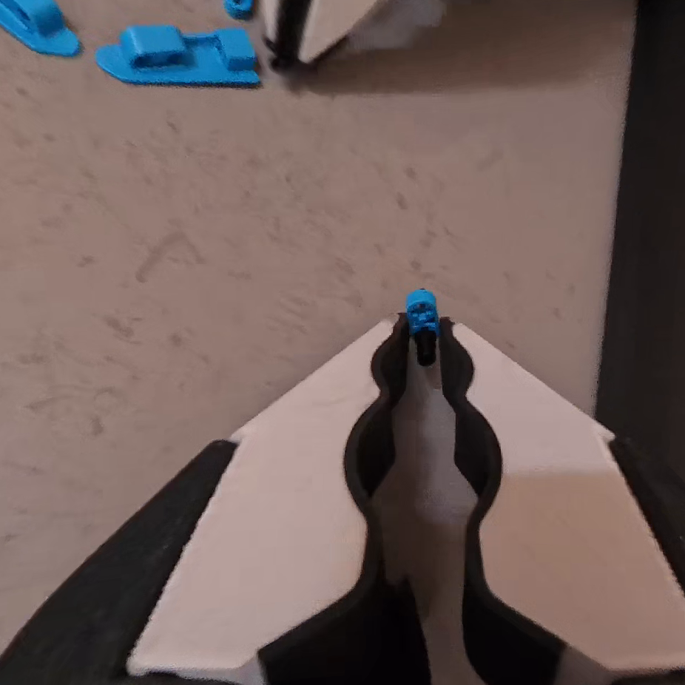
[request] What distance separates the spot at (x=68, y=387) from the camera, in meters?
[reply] The spot at (x=68, y=387) sits about 0.140 m away.
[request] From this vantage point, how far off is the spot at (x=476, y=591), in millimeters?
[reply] Somewhere near 69 mm.
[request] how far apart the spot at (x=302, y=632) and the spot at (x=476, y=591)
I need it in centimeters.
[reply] That's roughly 2.1 cm.
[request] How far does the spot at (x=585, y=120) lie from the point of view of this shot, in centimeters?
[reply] The depth is 21.5 cm.
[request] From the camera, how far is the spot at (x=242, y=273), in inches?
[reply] About 6.3 in.
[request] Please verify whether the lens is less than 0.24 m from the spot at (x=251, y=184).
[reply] Yes
